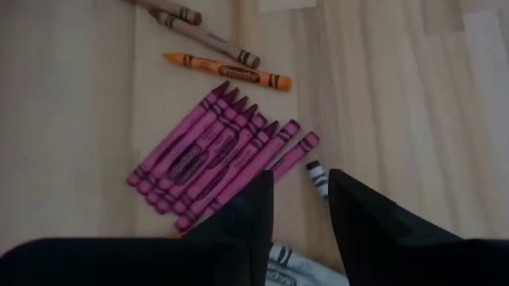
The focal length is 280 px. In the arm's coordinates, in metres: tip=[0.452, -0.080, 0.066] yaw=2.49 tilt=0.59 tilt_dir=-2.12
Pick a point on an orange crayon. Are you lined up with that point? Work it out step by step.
Orange crayon: at (270, 80)
Where the gripper would land: (299, 187)
Offset right in the picture ≈ -0.018 m
Offset up in the picture ≈ 0.068 m
Picture right, in the arm's axes = (cos(yaw), sin(yaw)) = (cos(2.49), sin(2.49)) = (-0.795, 0.606)
Picture up, in the arm's axes = (-sin(yaw), cos(yaw)) = (-0.606, -0.795)
Move = offset right * picture right + offset up * picture up = -0.018 * (-0.795, 0.606) + 0.068 * (-0.606, -0.795) = (-0.027, -0.065) m
New position = tip + move = (0.452, -0.080) + (-0.027, -0.065) = (0.425, -0.145) m
Length of the move = sqrt((-0.027)^2 + (-0.065)^2) = 0.070 m
Lined up (within 0.02 m)? 0.070 >= 0.02, so no
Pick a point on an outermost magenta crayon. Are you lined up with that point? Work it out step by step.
Outermost magenta crayon: at (253, 167)
Where the gripper would land: (299, 187)
Offset right in the picture ≈ -0.029 m
Offset up in the picture ≈ 0.012 m
Picture right, in the arm's axes = (cos(yaw), sin(yaw)) = (cos(2.49), sin(2.49)) = (-0.795, 0.606)
Picture up, in the arm's axes = (-sin(yaw), cos(yaw)) = (-0.606, -0.795)
Move = offset right * picture right + offset up * picture up = -0.029 * (-0.795, 0.606) + 0.012 * (-0.606, -0.795) = (0.016, -0.027) m
New position = tip + move = (0.452, -0.080) + (0.016, -0.027) = (0.468, -0.107) m
Length of the move = sqrt(0.016^2 + (-0.027)^2) = 0.031 m
Lined up (within 0.02 m)? 0.031 >= 0.02, so no
